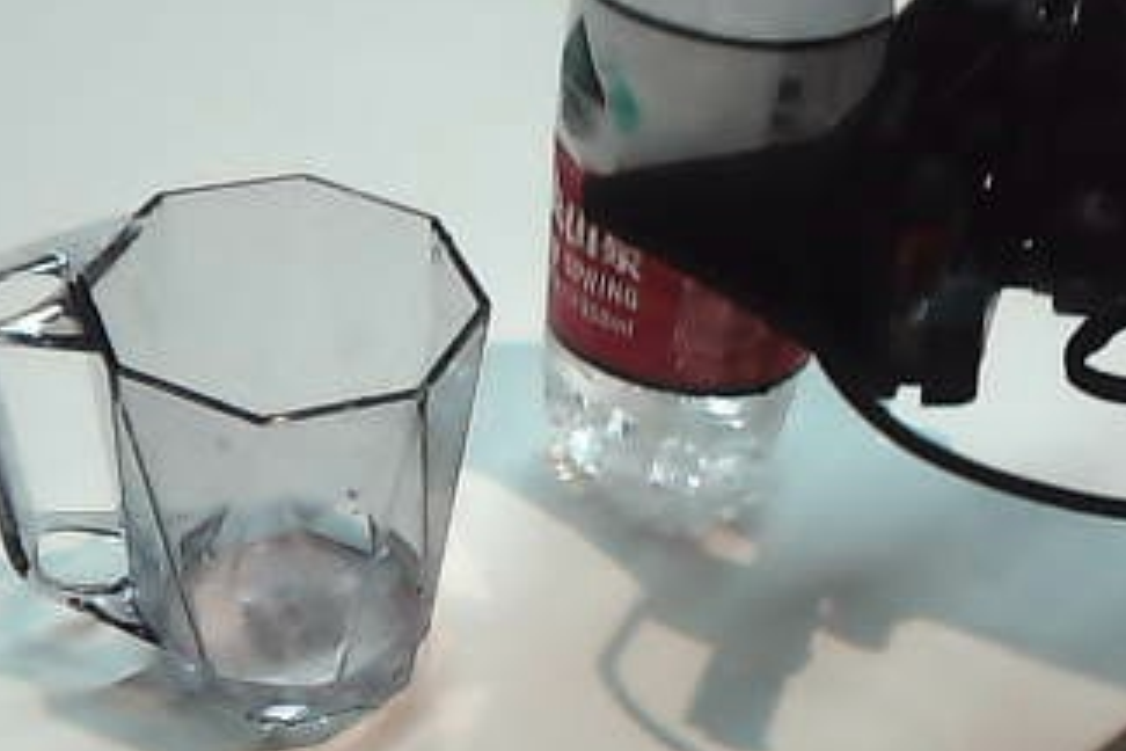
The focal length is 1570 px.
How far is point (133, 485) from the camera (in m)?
0.319
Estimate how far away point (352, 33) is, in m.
0.592
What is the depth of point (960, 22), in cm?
33.4
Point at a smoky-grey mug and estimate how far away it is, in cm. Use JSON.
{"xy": [272, 443], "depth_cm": 29.3}
